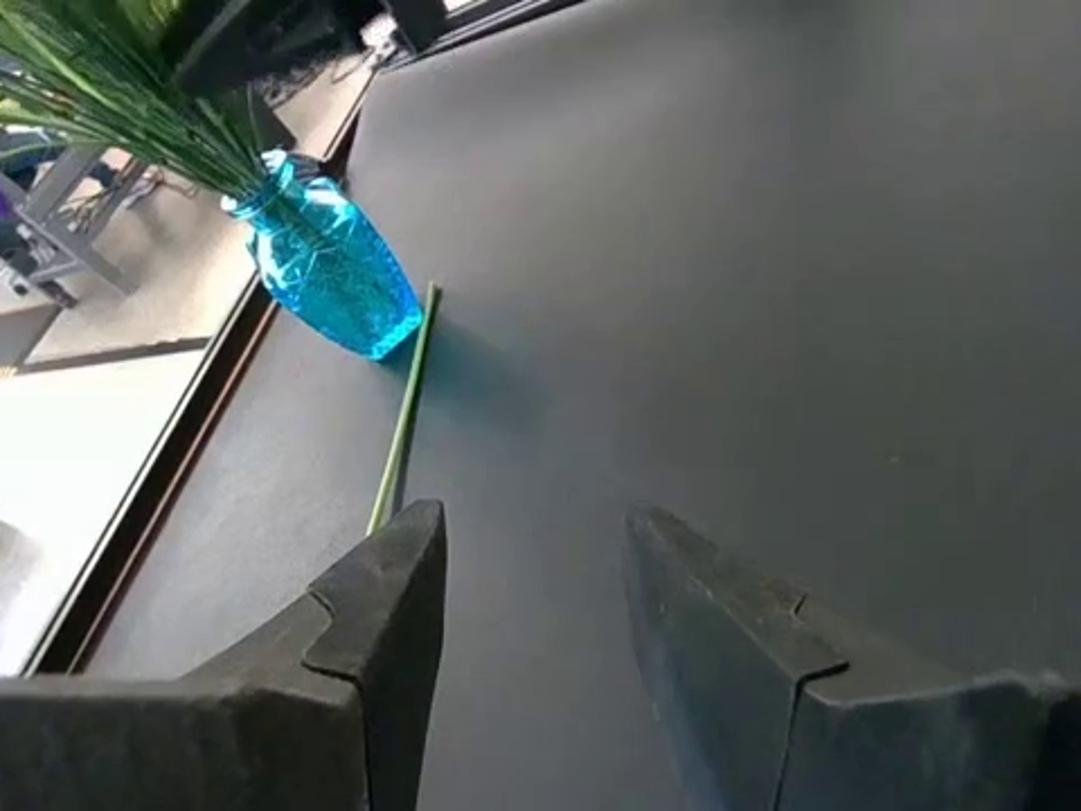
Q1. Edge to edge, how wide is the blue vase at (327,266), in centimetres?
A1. 6.8 centimetres

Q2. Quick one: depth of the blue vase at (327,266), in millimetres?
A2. 402 millimetres

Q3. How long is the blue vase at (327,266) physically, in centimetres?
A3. 11.8 centimetres

